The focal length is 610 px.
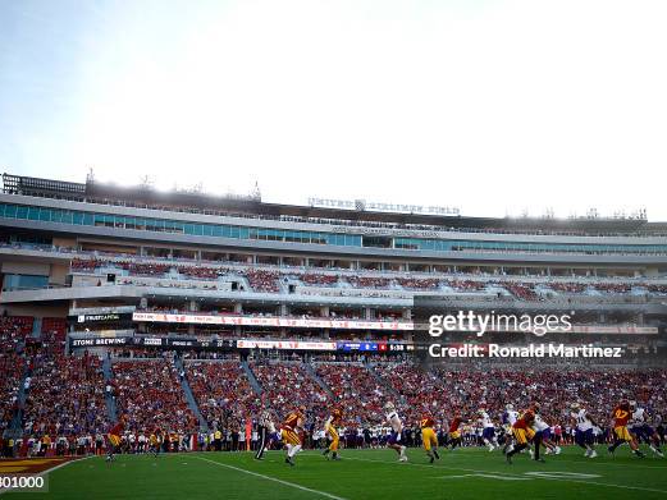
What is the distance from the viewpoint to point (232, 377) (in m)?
48.5

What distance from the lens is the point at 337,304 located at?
6297 centimetres

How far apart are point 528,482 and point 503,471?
3.37m

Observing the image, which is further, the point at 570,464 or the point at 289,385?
the point at 289,385

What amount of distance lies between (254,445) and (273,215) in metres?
41.1

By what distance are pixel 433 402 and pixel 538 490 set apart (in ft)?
122

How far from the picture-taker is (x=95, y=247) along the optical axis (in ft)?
210

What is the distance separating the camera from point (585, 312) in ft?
216

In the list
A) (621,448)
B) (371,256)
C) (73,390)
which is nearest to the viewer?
(621,448)

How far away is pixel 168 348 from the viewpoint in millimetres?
52667

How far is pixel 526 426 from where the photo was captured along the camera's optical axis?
20.2 m

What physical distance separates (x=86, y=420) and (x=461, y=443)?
23.8 meters

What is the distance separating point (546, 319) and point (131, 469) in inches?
2045

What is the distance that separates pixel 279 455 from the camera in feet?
90.0

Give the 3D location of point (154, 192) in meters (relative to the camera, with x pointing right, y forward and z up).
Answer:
(-20.01, 68.58, 6.43)

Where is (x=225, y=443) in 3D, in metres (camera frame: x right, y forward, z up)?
(-6.54, 37.29, -11.77)

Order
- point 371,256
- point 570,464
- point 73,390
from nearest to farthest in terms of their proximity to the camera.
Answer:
point 570,464 → point 73,390 → point 371,256

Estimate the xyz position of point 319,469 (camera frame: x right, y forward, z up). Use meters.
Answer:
(-0.42, 18.48, -6.66)

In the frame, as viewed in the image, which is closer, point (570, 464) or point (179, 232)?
point (570, 464)

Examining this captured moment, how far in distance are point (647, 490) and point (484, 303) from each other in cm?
5518

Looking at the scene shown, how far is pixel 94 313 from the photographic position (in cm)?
5330

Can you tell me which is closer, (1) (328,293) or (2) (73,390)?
(2) (73,390)

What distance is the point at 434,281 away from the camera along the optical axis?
72319 millimetres
